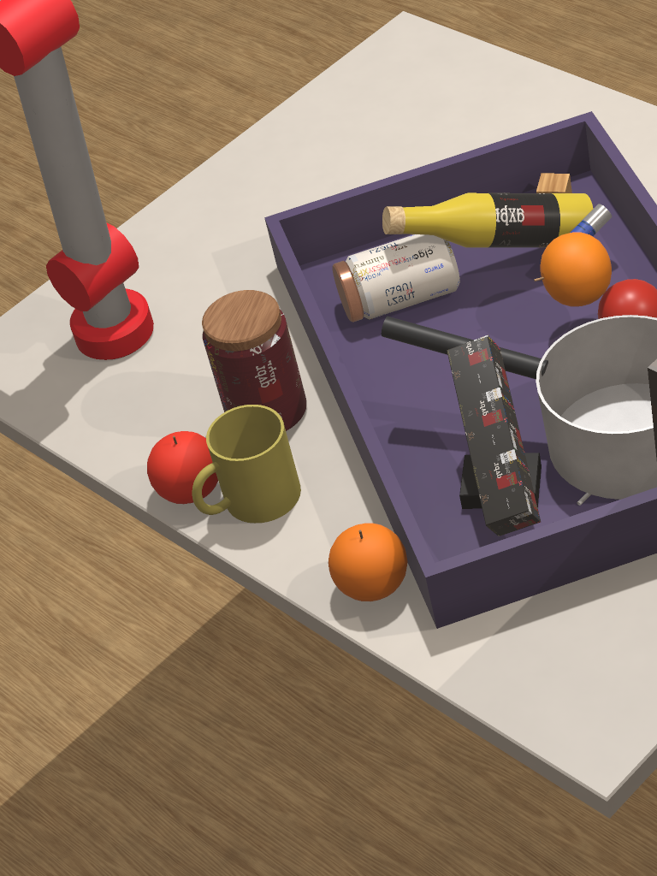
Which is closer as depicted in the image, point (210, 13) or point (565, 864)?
point (565, 864)

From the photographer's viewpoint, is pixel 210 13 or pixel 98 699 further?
pixel 210 13

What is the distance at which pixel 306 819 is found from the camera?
285.8 centimetres

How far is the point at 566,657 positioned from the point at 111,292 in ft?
2.309

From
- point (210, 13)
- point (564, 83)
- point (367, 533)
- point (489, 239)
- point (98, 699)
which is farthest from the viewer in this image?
point (210, 13)

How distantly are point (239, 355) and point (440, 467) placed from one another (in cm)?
23.6

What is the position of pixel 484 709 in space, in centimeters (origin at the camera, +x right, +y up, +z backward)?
(14.4, -25.1, -193.1)

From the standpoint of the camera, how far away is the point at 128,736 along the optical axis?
9.894 ft

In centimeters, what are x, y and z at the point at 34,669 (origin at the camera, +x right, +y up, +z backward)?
(-44.1, -34.7, -314.0)

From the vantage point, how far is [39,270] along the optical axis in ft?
12.563

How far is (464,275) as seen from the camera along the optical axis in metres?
2.367

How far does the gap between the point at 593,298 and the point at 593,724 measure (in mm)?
502

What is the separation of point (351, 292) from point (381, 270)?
0.041 m

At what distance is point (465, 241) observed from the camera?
2.286 meters

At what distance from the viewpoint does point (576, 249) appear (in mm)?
2173

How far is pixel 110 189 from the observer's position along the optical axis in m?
3.968

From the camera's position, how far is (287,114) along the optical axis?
8.712 ft
